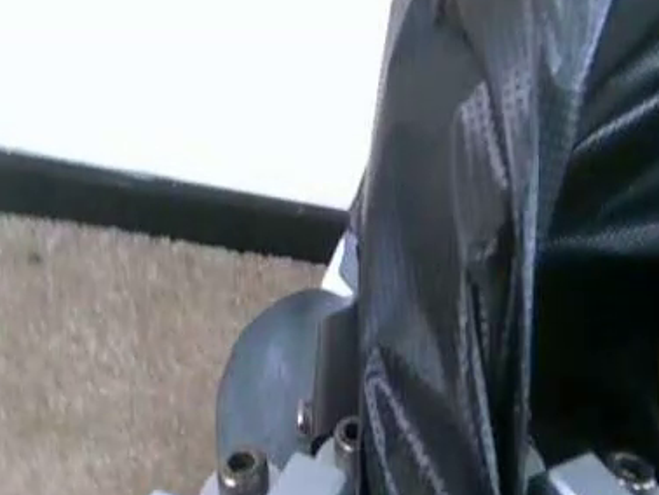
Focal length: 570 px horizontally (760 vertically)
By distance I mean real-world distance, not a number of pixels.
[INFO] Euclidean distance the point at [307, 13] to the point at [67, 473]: 284mm.
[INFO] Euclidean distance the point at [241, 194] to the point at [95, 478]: 197mm.
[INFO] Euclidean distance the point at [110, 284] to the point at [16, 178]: 90mm.
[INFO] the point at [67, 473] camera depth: 385mm.
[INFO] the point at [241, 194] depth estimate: 474mm.
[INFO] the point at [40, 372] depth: 410mm.
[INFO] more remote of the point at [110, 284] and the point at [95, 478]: The point at [110, 284].
